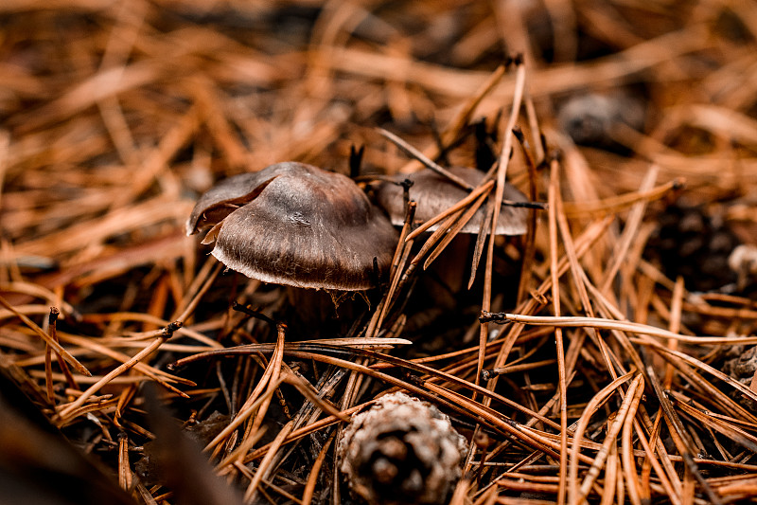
Depth estimate for point (296, 214), please.
[A] 12.8 centimeters
[B] 7.3 centimeters
A

Kindly provide the distance between the pine cone at (401, 452) and the brown mushroom cap at (296, 228).
[A] 3.3 centimeters
[B] 5.0 centimeters
B

From where the camera sits, does the small pine cone at (694, 247) lie nearer than the brown mushroom cap at (296, 228)?
[A] No
[B] Yes
A

